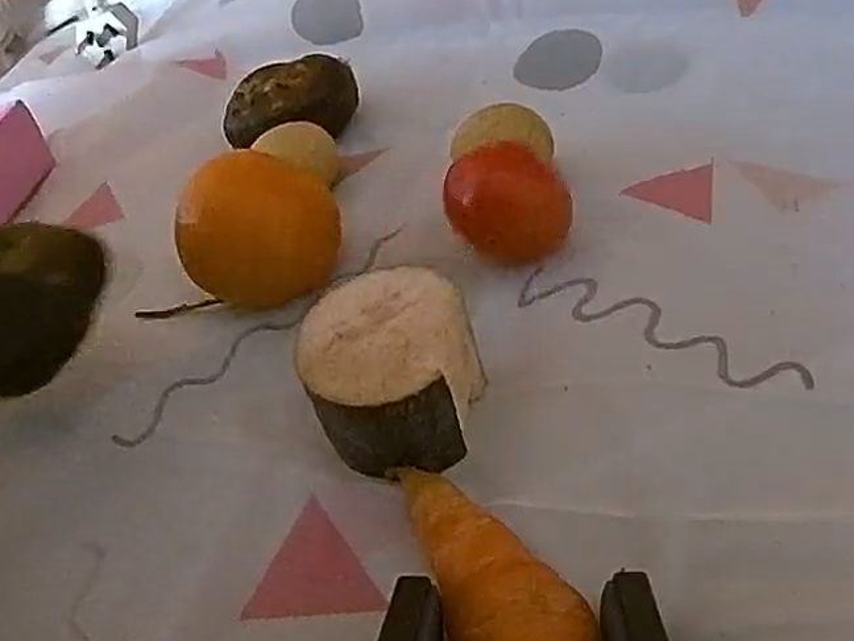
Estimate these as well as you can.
If you set aside whichever of the carrot and the red tomato at <504, 198> is farther from the camera, is the carrot what remains?
yes
If a photographer sorted just the red tomato at <504, 198> and the carrot into near and far layers, would the red tomato at <504, 198> go in the foreground or the background?
the background
